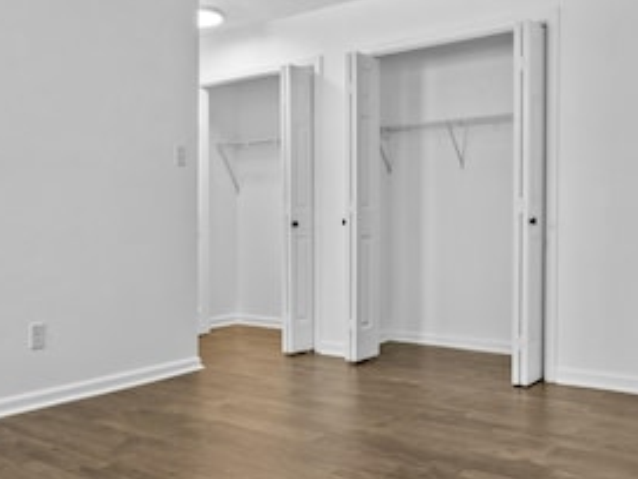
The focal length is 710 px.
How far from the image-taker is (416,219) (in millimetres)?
5774

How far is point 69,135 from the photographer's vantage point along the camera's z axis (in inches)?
146

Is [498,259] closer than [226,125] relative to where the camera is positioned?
Yes

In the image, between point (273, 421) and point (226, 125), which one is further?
point (226, 125)

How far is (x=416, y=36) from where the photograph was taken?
16.4 ft

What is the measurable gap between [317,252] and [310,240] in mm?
104

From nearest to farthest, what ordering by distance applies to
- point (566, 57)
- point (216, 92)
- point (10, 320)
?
point (10, 320), point (566, 57), point (216, 92)

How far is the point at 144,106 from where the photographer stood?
165 inches

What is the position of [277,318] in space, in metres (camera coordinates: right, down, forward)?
(-0.42, 0.74, 6.67)

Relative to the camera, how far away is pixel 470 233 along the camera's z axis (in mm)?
5551

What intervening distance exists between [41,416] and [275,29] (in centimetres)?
361

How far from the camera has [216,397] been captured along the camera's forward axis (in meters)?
3.83

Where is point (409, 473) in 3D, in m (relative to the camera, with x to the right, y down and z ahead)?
(0.32, 0.88, 2.73)

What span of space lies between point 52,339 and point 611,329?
3146 millimetres

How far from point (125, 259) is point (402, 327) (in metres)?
2.64

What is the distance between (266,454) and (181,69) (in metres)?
2.59

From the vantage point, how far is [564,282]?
4451mm

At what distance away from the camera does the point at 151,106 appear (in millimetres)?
4231

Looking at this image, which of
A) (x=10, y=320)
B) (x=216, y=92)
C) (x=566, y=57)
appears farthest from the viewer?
(x=216, y=92)

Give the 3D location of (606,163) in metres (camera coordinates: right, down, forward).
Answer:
(1.62, -0.44, 4.32)

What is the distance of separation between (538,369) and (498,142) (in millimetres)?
1808

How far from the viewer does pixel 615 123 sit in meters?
4.29

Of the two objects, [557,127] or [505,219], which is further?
[505,219]
